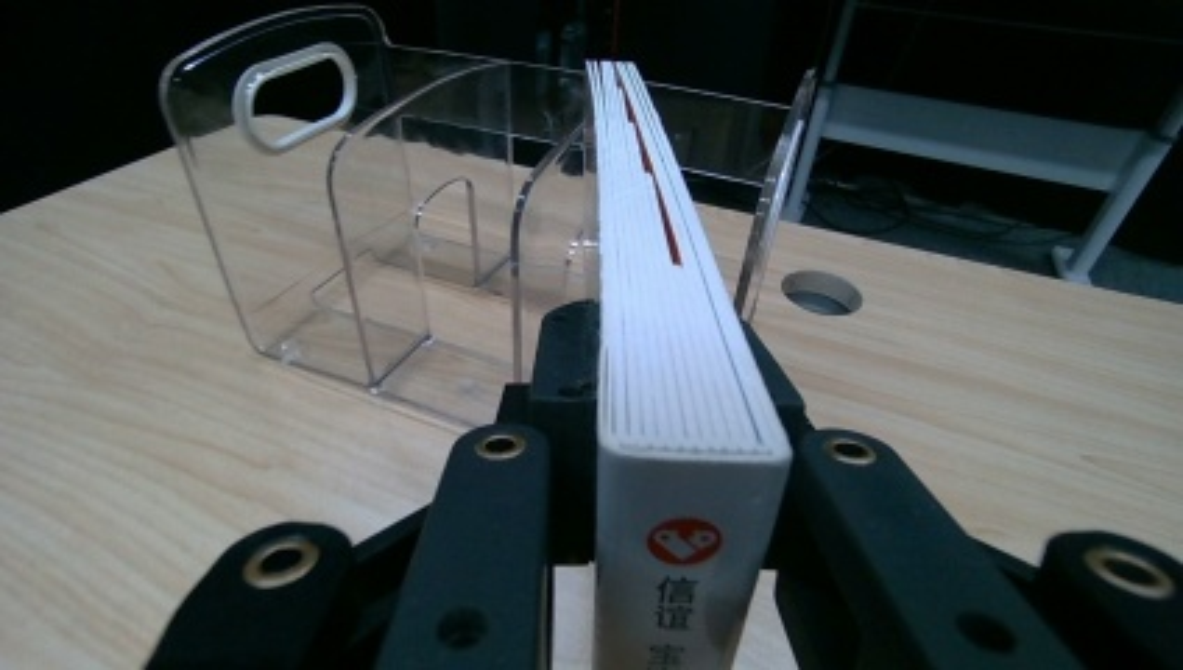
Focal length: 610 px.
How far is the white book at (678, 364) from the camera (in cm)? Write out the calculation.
True size ≈ 1.9 cm
Opposite edges: (599, 366), (758, 364)
Size in pixels = √((758 − 599)² + (366 − 364)²) = 159 px
Depth = focal length × true size ÷ size in pixels = 610 × 1.9 ÷ 159 = 7.3 cm
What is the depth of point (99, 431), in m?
0.279
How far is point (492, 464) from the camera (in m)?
0.069
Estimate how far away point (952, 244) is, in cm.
169.1
